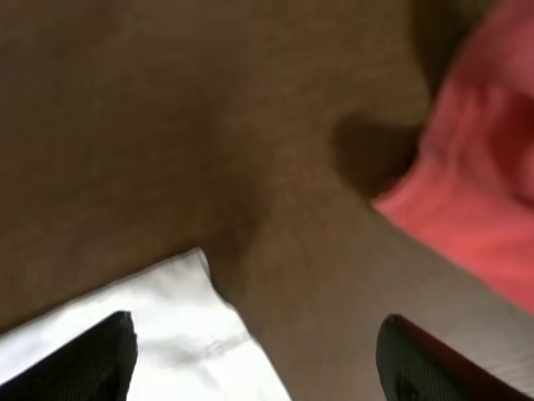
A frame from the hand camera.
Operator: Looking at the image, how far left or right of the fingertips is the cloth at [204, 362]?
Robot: 0.023 m left
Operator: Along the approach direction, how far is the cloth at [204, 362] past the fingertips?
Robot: ~0.044 m
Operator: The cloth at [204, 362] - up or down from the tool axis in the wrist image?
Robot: down
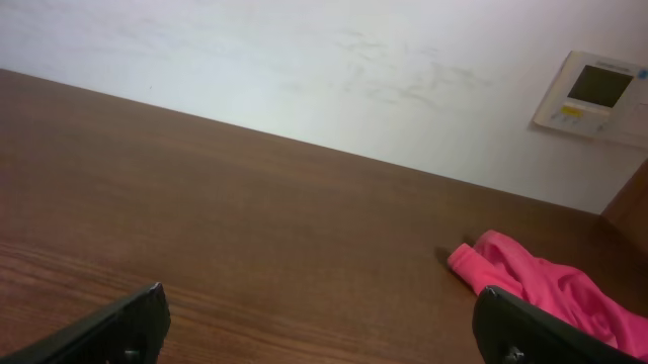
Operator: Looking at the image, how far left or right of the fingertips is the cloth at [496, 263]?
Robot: 0.206 m right
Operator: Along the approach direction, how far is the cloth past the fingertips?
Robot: ~0.241 m
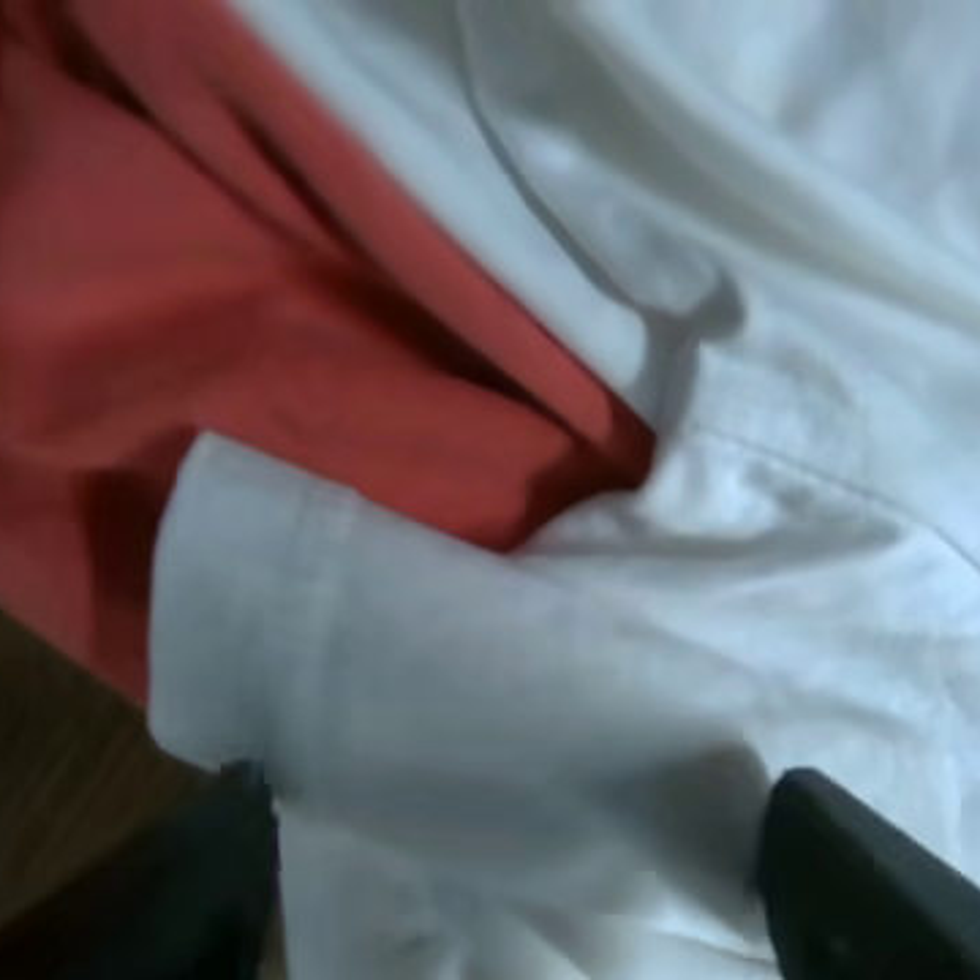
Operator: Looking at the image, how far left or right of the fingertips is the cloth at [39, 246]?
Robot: 0.056 m left
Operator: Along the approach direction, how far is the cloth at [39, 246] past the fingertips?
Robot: ~0.033 m
